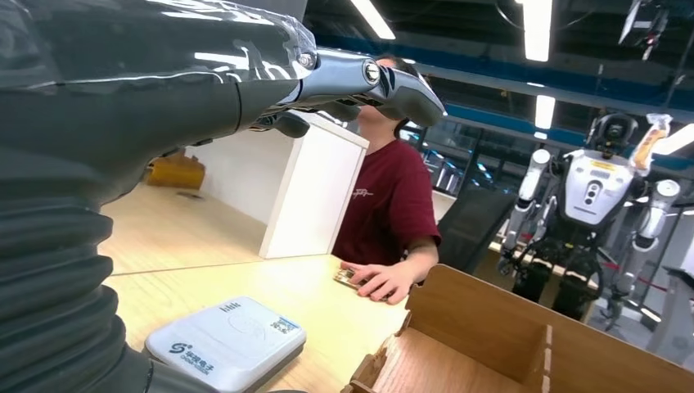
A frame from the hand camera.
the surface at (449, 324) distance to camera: 0.275 meters.
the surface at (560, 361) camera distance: 0.236 meters.
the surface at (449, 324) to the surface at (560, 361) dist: 0.076 meters.
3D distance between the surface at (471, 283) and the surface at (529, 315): 0.044 meters.
